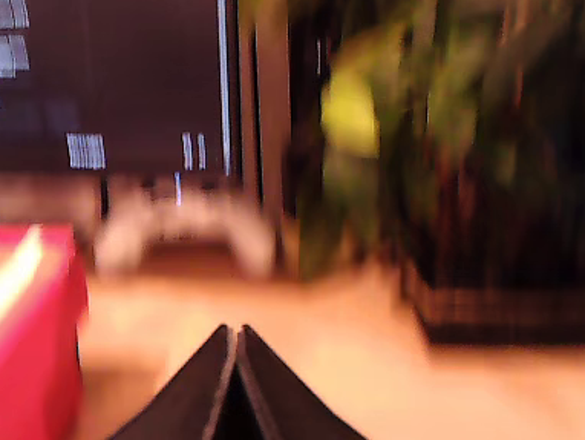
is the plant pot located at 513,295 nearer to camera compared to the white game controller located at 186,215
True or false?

true

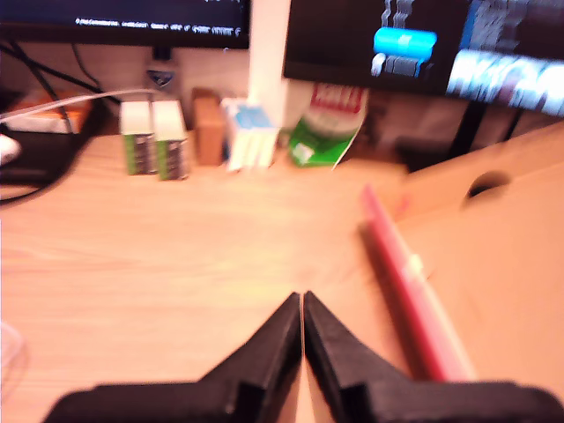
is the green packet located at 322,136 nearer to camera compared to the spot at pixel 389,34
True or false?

false

